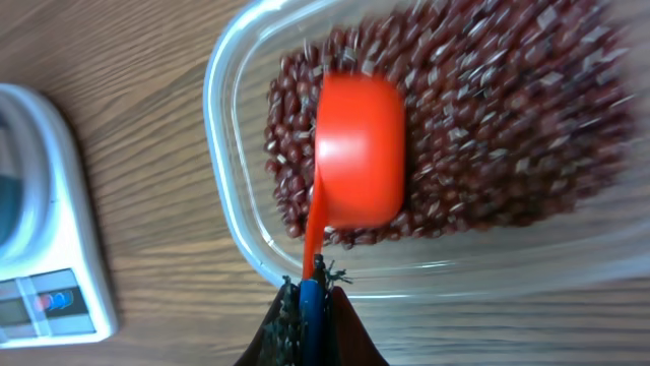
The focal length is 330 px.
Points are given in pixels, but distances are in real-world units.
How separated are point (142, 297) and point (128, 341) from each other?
43 millimetres

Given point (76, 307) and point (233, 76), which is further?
point (76, 307)

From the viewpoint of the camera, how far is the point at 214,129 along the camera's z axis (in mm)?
128

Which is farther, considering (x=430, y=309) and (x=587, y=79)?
(x=430, y=309)

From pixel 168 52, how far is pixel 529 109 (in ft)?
0.730

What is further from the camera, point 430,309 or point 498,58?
point 430,309

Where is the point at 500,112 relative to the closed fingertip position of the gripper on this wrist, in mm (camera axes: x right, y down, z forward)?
(63, -59, 22)

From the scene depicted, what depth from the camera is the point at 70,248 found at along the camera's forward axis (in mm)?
247

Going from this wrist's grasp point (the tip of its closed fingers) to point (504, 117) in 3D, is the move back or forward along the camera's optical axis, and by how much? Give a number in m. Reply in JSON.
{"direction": "forward", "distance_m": 0.021}

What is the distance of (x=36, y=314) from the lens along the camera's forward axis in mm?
277

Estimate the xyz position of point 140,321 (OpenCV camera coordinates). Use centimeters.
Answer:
(-14.3, 11.1, 25.8)

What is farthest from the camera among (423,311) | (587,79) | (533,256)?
(423,311)

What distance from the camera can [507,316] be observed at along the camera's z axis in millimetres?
163

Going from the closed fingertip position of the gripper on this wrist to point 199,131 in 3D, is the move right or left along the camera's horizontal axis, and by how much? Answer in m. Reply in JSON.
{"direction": "left", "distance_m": 0.083}

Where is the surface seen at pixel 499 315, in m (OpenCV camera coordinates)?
(0.089, 0.067, 0.164)

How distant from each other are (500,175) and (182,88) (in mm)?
202

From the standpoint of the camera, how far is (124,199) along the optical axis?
0.834ft

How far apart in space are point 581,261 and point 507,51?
0.344 ft

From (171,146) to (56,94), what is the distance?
0.132 m

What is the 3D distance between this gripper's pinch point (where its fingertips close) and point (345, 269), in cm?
9.9

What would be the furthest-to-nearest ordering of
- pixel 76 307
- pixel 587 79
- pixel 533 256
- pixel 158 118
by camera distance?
pixel 76 307
pixel 158 118
pixel 533 256
pixel 587 79

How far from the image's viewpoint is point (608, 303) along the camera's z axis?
0.484 feet

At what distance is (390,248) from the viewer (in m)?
0.182

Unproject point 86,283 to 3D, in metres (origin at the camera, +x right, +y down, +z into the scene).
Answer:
(-0.178, 0.077, 0.247)

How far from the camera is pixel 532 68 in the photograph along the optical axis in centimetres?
11.4

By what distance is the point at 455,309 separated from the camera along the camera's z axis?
0.563 ft

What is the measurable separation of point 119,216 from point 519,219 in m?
0.269
